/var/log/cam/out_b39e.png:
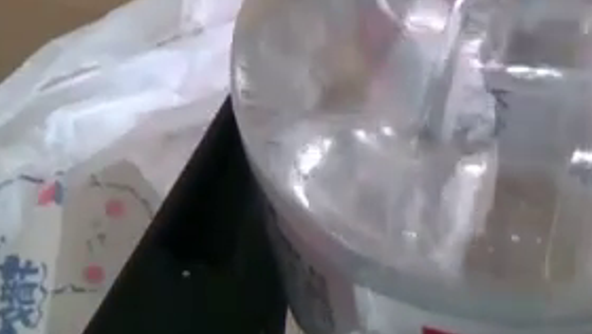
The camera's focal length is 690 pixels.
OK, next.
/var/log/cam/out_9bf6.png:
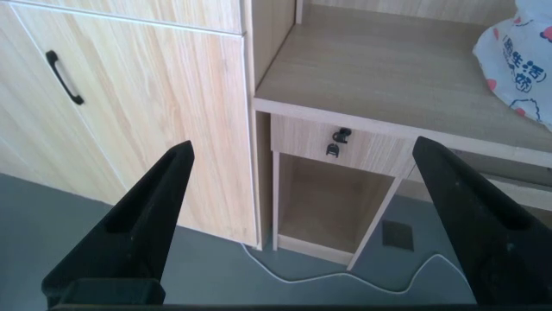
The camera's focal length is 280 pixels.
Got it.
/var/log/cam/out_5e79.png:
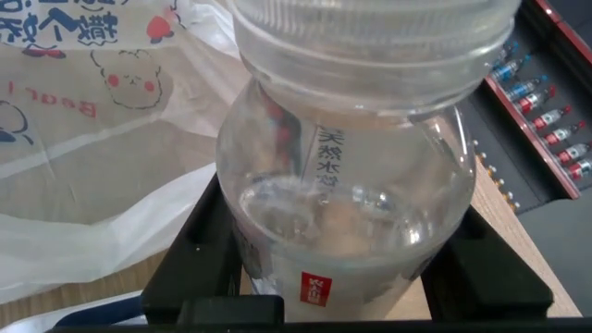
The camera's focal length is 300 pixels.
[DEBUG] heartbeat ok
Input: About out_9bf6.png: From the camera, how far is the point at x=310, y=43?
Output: 63.2 cm
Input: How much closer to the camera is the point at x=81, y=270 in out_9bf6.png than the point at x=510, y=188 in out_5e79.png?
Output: 150.7 cm
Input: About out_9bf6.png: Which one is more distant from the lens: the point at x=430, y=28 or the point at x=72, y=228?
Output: the point at x=72, y=228
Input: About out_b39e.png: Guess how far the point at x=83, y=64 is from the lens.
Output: 34.0 cm
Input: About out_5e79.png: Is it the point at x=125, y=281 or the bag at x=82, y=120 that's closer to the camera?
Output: the point at x=125, y=281
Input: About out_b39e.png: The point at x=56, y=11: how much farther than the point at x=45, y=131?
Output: 19.8 cm
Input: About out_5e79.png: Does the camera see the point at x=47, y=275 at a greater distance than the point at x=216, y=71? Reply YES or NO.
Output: NO
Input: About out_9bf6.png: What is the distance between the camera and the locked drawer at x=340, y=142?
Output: 51.8 cm
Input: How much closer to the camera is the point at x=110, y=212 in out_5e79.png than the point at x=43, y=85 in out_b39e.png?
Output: 9.5 cm
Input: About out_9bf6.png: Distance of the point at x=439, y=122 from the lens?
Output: 47.0 cm
